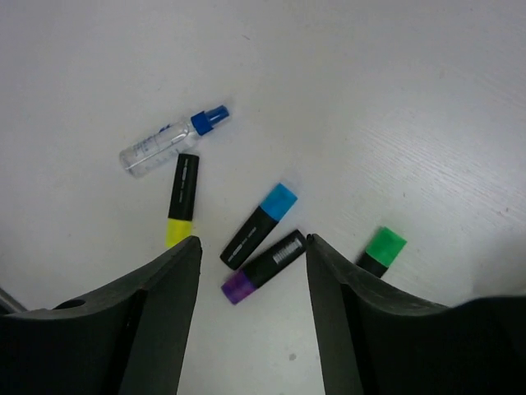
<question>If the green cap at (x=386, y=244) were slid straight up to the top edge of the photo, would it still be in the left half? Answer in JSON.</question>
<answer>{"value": "no"}</answer>
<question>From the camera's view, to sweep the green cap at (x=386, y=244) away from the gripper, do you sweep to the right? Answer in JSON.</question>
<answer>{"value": "yes"}</answer>
